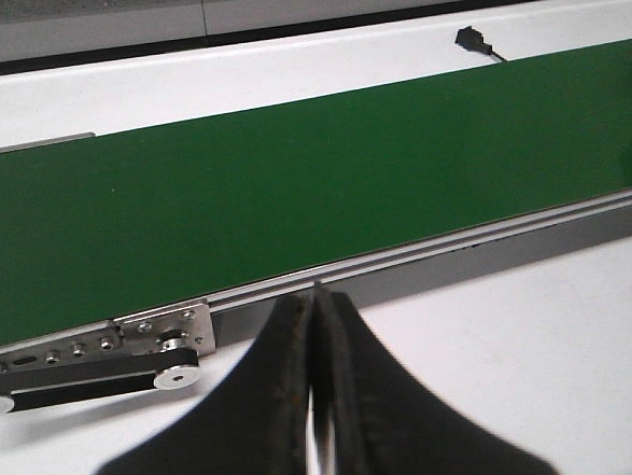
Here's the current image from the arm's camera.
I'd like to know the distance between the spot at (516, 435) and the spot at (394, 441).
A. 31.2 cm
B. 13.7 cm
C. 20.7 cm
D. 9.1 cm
A
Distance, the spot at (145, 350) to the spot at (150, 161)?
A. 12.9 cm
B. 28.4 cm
A
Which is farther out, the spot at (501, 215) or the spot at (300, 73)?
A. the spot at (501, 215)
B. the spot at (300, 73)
B
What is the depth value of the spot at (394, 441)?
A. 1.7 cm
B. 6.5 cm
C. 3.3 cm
B
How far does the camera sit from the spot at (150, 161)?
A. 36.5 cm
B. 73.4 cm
A
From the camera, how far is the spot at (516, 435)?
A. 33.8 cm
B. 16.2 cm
A
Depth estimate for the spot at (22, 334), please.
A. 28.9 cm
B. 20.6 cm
A
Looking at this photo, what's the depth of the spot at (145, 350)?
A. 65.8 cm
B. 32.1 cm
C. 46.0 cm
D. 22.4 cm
B
